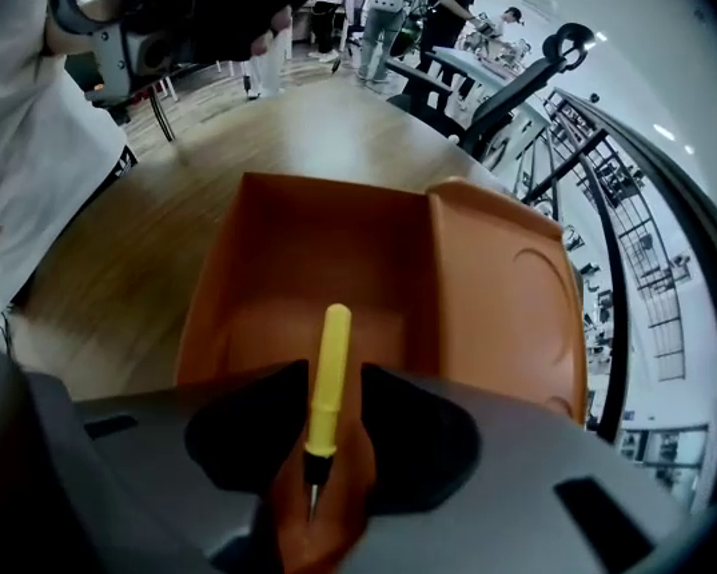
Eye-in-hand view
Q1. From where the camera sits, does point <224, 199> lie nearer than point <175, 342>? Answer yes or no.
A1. no

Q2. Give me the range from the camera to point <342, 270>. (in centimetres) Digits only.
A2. 14.8

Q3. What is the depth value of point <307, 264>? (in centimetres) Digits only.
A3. 14.3

